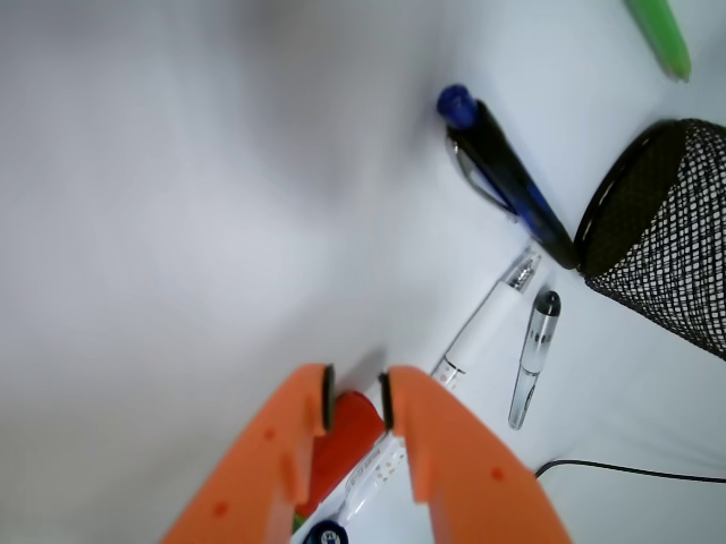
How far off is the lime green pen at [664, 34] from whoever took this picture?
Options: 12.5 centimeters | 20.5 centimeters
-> 12.5 centimeters
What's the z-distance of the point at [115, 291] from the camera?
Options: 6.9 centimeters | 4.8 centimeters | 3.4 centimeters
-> 6.9 centimeters
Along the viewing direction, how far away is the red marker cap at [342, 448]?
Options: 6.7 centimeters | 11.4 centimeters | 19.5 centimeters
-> 11.4 centimeters
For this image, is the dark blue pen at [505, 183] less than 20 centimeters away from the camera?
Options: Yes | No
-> Yes
